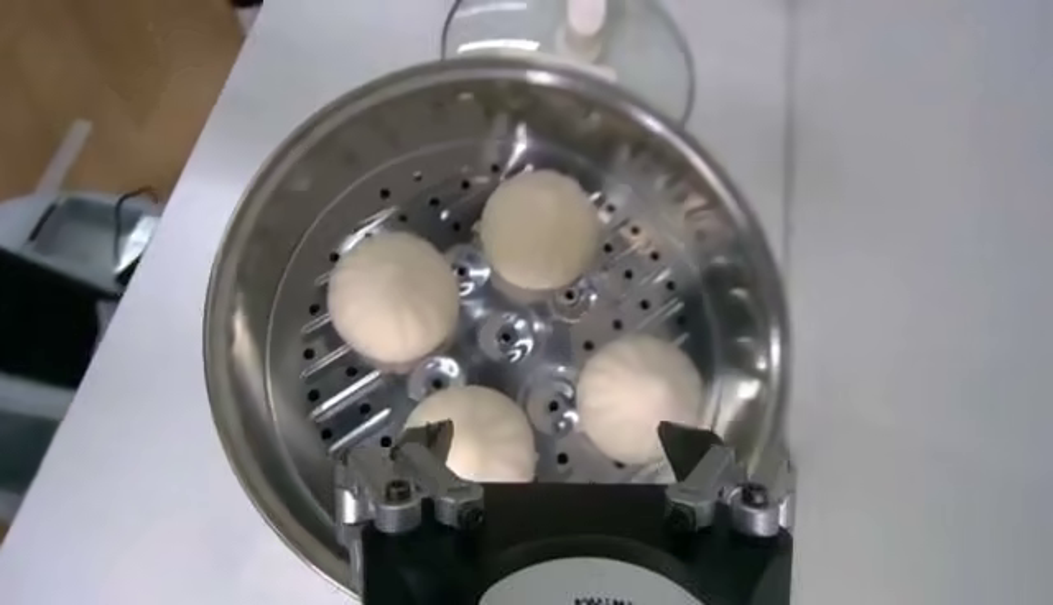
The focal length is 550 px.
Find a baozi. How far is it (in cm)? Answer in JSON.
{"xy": [538, 229], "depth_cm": 33.6}
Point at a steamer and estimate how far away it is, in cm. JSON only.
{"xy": [249, 314], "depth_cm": 28.7}
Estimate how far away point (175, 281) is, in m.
0.469
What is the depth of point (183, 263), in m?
0.475
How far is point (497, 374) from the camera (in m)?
0.337
